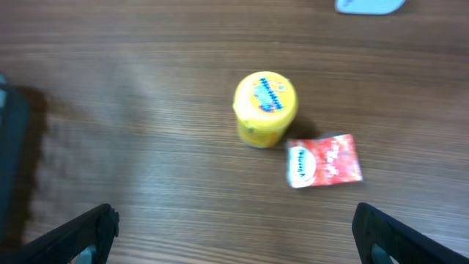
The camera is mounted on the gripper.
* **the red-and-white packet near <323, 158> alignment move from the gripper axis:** right: 9.5 cm, then down: 6.4 cm
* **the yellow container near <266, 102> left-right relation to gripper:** right
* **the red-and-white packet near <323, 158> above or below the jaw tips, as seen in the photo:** above
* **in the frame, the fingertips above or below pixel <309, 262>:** above
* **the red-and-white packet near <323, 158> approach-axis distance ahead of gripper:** 14.5 cm
